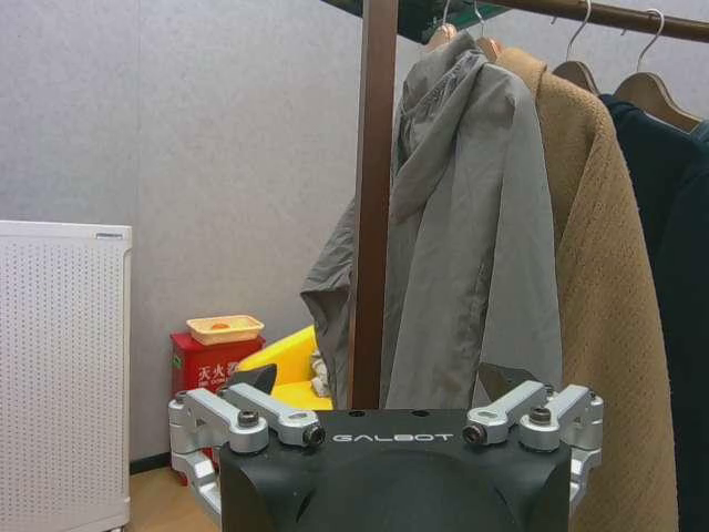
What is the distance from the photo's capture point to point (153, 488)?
4.970 feet

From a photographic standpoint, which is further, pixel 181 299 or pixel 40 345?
pixel 181 299

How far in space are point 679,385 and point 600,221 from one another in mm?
240

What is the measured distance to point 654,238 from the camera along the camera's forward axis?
473mm

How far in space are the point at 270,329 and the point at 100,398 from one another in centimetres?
80.1

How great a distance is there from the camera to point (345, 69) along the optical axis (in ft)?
6.425

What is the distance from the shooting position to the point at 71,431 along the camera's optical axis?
1.176 m

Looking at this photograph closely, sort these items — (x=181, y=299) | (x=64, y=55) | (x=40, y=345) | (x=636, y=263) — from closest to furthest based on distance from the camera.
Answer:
(x=636, y=263)
(x=40, y=345)
(x=64, y=55)
(x=181, y=299)

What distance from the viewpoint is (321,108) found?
1.914 metres

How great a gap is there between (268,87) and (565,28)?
1257mm

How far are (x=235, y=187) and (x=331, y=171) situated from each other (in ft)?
1.622

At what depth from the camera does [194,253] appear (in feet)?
5.489

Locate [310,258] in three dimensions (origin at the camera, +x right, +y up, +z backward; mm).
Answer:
(-178, 15, -1970)

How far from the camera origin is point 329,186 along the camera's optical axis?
1989 millimetres

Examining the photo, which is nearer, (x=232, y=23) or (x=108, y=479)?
(x=108, y=479)

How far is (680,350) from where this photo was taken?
0.448m

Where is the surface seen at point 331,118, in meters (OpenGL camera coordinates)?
(-0.075, 0.699, -1.951)
